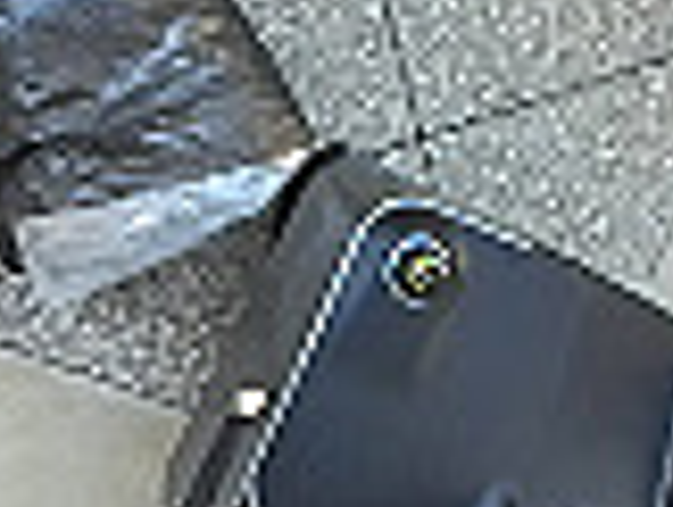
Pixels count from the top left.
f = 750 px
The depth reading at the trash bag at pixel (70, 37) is 60.0 centimeters.
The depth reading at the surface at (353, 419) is 59.8 centimeters.
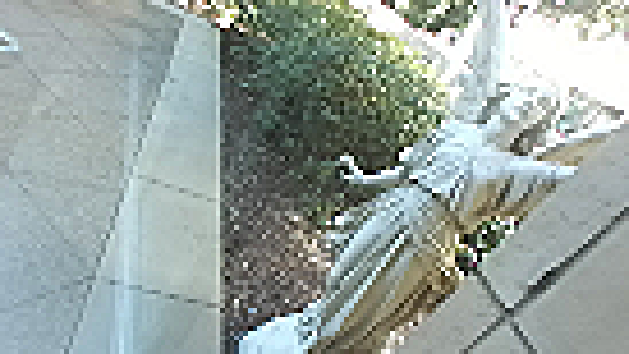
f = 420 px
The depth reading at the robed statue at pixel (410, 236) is 103.1 centimeters.
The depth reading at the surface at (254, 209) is 225.3 centimeters.
